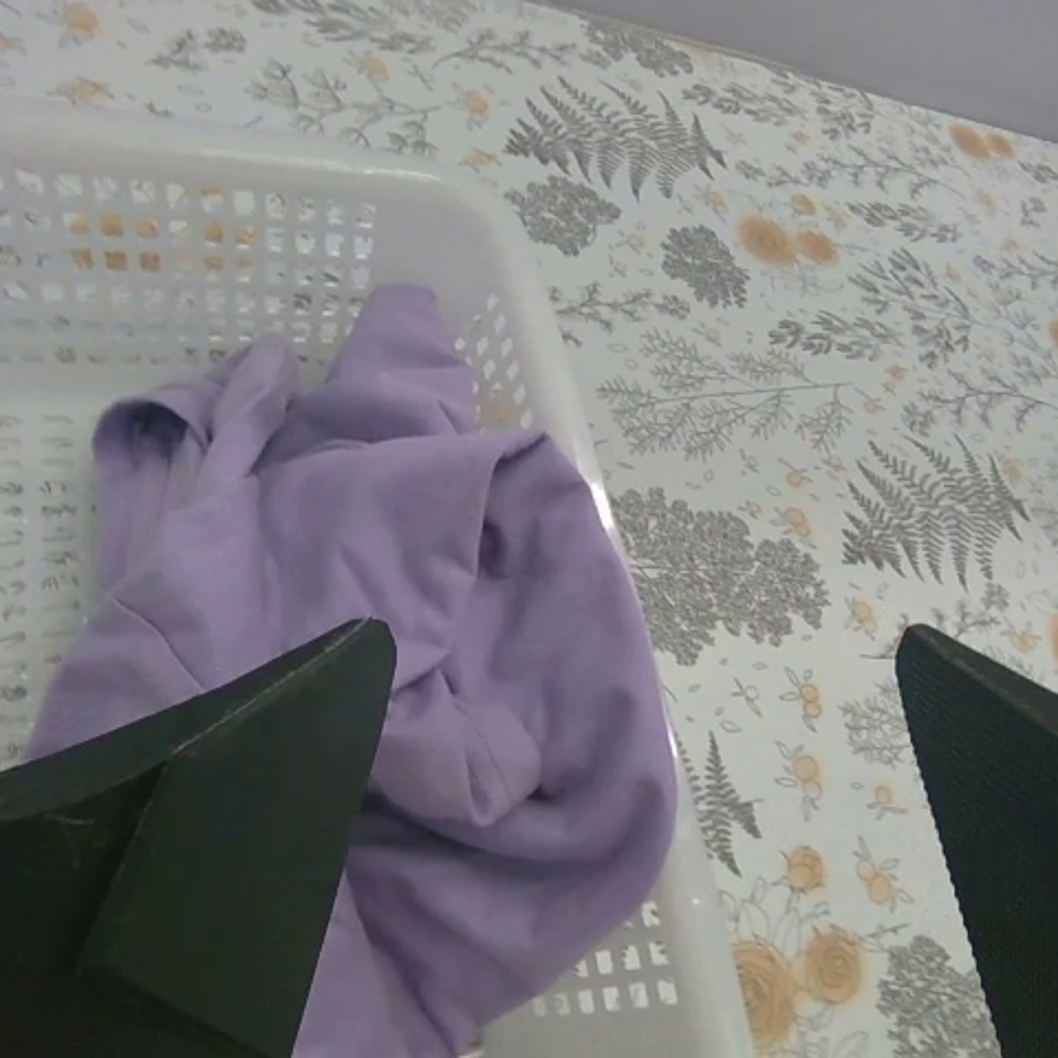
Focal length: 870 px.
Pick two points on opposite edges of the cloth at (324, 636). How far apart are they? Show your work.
Actual span ≈ 23.5 cm
Opposite edges: (130, 401), (583, 950)
Span in the image = sqrt((583 - 130)^2 + (950 - 401)^2) = 712 px
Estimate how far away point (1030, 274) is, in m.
0.662
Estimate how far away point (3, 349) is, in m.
0.310
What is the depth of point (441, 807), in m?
0.232
